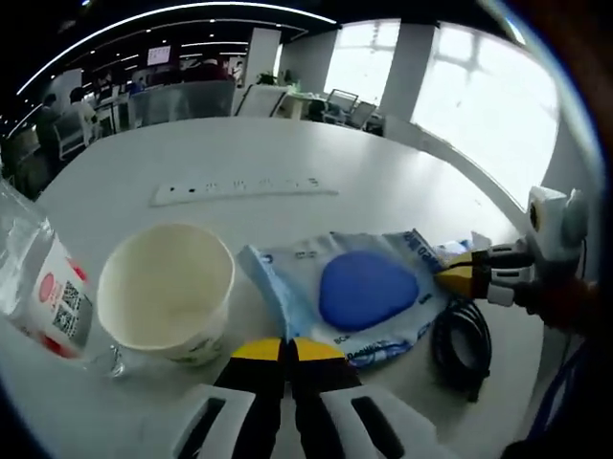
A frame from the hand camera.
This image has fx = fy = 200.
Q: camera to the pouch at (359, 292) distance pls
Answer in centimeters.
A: 16.4 cm.
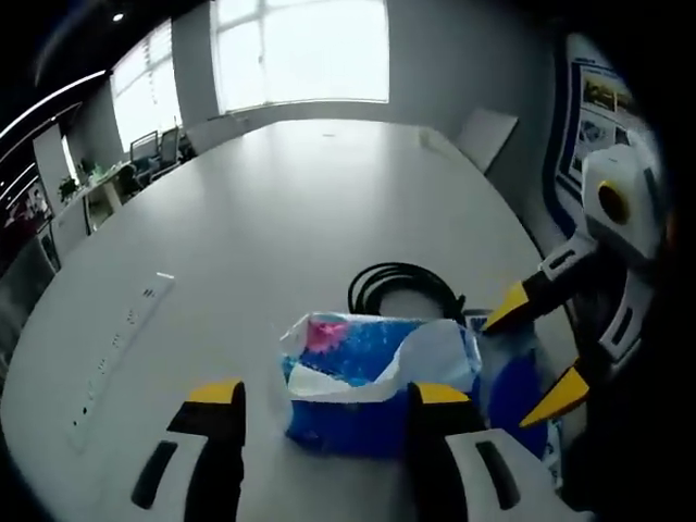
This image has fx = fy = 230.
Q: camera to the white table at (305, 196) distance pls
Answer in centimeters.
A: 42.3 cm.
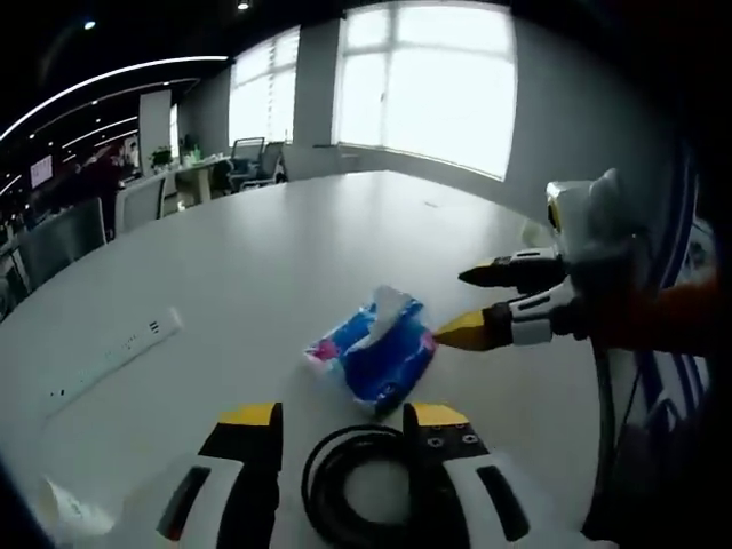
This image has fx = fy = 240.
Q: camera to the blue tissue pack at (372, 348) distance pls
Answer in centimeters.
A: 22.6 cm.
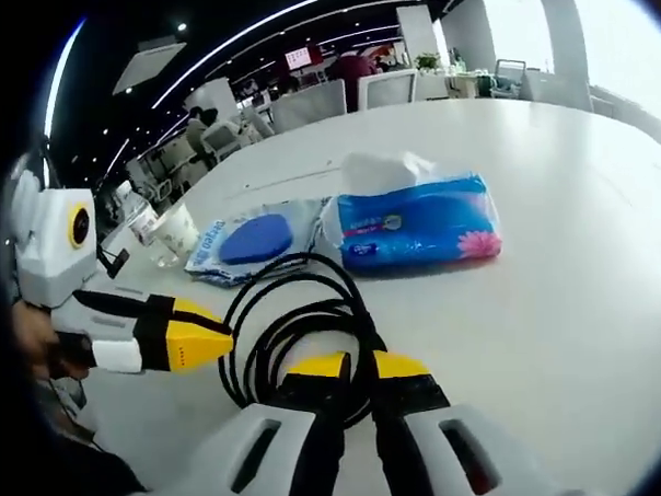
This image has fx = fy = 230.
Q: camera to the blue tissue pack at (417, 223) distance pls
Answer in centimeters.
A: 18.7 cm.
